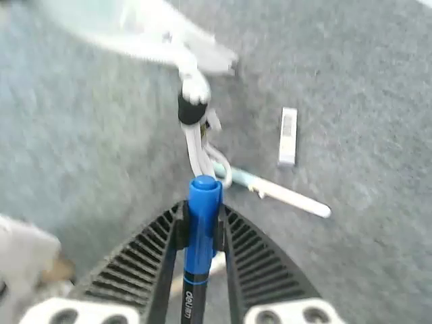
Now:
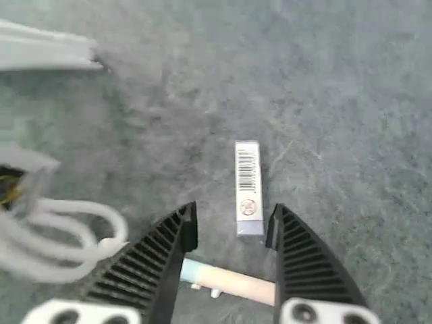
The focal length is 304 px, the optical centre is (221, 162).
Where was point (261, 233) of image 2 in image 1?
[293, 163]
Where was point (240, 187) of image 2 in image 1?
[283, 136]
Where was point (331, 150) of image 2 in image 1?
[342, 122]
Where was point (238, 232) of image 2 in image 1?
[279, 161]
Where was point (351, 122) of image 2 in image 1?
[358, 107]
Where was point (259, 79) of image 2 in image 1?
[301, 73]
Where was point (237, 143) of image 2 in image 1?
[283, 108]
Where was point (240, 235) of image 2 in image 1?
[280, 163]
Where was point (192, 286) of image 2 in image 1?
[249, 189]
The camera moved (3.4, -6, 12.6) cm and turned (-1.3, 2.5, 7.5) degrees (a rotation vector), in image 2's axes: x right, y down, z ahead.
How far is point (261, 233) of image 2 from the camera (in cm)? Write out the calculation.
Same point in image 1: (293, 163)
Lens distortion: small
With the camera's turn undone = (293, 163) rotated by (1.3, -2.5, -7.5) degrees = (278, 148)
Parallax in y = 148 − 233 = -85 px
Pixels from centre = 148 − 162 = -14 px
Depth = (focal length × move down − pixels from centre × move ahead) / parallax = (304 × (-6) − (-14) × 12.6) / (-85) = (-1824 − (-176.4)) / (-85) = -1647.6 / (-85) = 19.4 cm
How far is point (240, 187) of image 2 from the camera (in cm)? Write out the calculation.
Same point in image 1: (283, 136)
Lens distortion: small
With the camera's turn undone = (283, 136) rotated by (1.3, -2.5, -7.5) degrees = (265, 122)
Parallax in y = 122 − 187 = -65 px
Pixels from centre = 122 − 162 = -40 px
Depth = (focal length × move down − pixels from centre × move ahead) / parallax = (304 × (-6) − (-40) × 12.6) / (-65) = (-1824 − (-504)) / (-65) = -1320 / (-65) = 20.3 cm
